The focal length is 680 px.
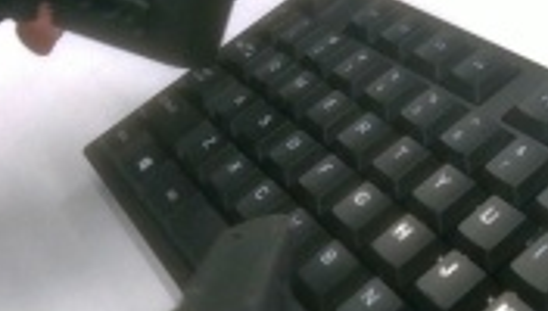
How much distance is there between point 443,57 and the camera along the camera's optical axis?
0.220 m

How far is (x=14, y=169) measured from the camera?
313mm

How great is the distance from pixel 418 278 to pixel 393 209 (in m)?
0.027

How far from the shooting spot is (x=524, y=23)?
25.4 cm

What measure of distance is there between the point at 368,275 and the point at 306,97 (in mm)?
81

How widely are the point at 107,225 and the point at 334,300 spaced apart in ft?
0.387

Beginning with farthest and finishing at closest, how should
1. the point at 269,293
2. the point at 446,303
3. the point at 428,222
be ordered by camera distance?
the point at 428,222
the point at 446,303
the point at 269,293

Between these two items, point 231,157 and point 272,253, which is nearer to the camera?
point 272,253

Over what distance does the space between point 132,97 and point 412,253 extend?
0.609 feet

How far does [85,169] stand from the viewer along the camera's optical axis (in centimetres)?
29.3

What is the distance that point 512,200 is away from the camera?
17.4 cm

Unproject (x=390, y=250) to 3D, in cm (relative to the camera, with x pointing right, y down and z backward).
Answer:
(3.1, 2.5, -17.5)

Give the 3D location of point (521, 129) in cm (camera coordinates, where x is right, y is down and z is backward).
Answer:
(7.2, -0.8, -19.0)

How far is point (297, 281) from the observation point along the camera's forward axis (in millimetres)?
185

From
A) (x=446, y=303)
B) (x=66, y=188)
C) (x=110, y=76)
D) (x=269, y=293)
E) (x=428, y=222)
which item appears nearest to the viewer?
(x=269, y=293)

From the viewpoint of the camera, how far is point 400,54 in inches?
9.23

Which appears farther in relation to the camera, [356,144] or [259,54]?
[259,54]

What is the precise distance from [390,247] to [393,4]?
115 mm

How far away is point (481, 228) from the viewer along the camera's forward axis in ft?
0.550

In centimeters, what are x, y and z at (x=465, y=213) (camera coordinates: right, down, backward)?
(5.2, 1.5, -17.7)

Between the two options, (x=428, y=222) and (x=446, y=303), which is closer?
(x=446, y=303)

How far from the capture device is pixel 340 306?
0.173 metres

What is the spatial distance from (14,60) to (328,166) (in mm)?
246
